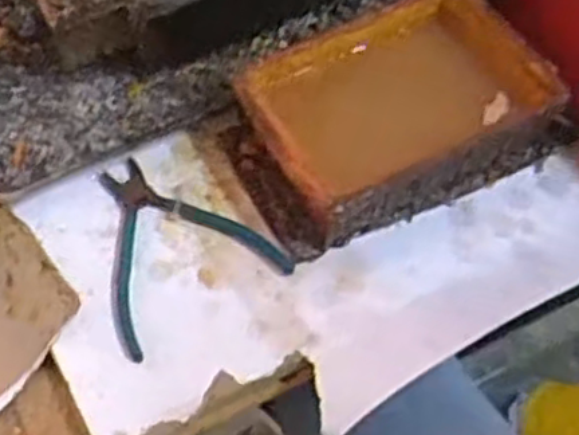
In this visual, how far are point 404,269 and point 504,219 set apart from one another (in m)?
0.09

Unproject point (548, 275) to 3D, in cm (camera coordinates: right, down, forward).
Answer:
(17.1, 3.6, 62.1)

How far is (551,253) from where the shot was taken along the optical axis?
25.12 inches

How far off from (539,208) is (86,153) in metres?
0.34

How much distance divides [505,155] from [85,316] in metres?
0.33

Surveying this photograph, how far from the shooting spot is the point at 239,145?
0.65 metres

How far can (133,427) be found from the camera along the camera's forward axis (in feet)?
1.82

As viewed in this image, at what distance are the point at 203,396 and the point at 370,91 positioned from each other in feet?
0.90

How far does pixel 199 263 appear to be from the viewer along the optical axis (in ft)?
2.02

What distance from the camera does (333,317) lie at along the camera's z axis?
0.60 meters

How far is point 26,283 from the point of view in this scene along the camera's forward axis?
1.943 feet

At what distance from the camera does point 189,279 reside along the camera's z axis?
23.90 inches

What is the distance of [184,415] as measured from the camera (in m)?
0.56

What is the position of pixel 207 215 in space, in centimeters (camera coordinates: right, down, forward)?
(-6.0, -0.2, 62.9)

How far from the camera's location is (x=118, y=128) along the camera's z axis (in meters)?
0.66

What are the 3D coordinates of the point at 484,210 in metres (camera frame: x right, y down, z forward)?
(0.139, -0.008, 0.661)

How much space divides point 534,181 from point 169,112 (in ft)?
0.91

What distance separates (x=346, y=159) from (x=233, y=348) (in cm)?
20.3
